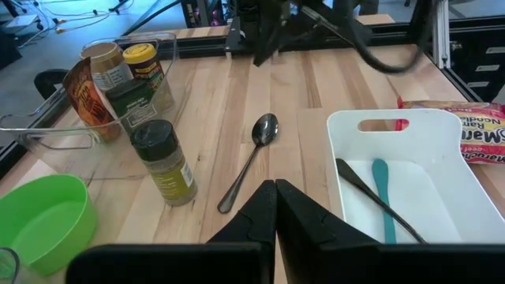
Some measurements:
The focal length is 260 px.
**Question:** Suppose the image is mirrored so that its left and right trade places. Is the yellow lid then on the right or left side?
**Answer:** right

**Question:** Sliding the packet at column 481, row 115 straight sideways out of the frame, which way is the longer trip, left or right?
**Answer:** left

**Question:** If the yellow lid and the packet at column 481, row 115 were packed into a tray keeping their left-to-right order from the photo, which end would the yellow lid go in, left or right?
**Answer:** left

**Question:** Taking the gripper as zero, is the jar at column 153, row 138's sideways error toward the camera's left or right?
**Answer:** left

